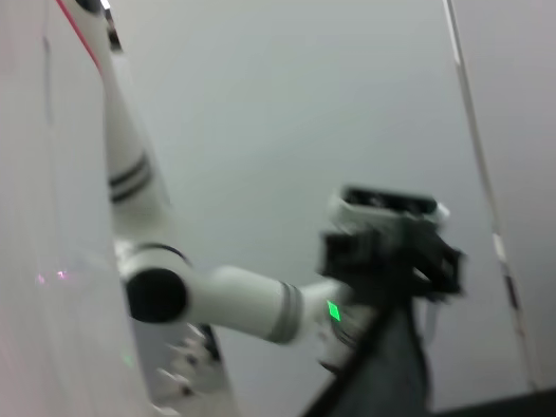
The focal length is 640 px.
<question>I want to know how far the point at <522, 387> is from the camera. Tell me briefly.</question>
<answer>79.6cm from the camera.</answer>
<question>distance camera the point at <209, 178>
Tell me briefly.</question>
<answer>81.5cm.</answer>
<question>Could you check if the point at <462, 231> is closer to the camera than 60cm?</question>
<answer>no</answer>
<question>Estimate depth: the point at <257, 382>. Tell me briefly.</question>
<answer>About 86.3cm from the camera.</answer>
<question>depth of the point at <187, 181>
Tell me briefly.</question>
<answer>Depth: 82.1cm.</answer>
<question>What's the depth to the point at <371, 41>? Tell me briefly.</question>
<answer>75.2cm or so.</answer>
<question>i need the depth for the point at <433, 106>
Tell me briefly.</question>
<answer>Roughly 75.3cm.</answer>
